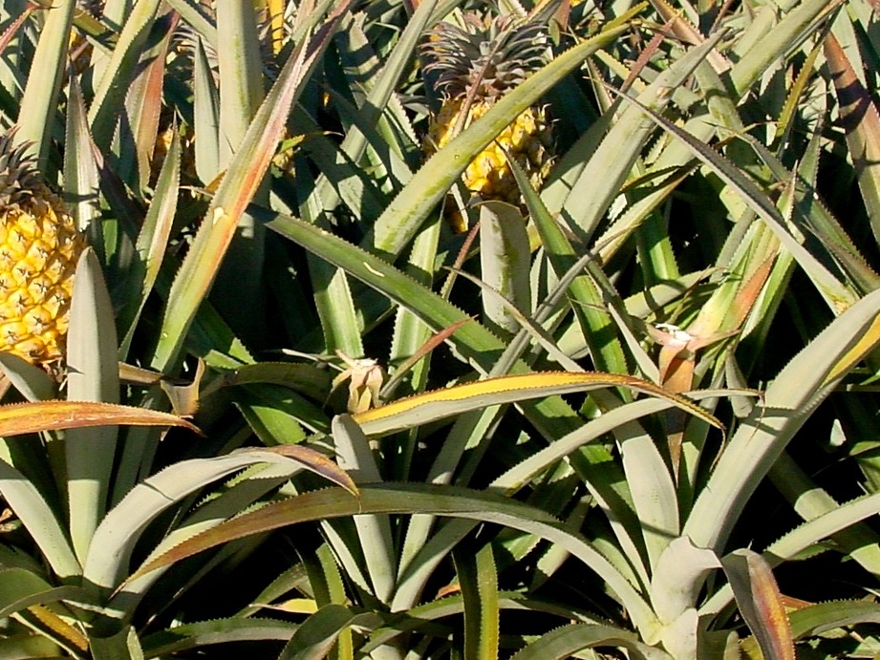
Is it the spot at (30,364) or the spot at (333,175) that's closer to the camera? Answer: The spot at (30,364).
Range to the yellow-tinged leaf near (504,395), in metres? Answer: 1.37 metres.
Depth to the spot at (81,620), please. Report lengths in metres. Answer: 1.57 metres.
Can you tell how far the spot at (124,546) is from the camera, in metres? Answer: 1.52 metres.
I'd like to know the distance between the yellow-tinged leaf near (504,395) and the spot at (124,546). Report lengths in metres. Answer: 0.42 metres.
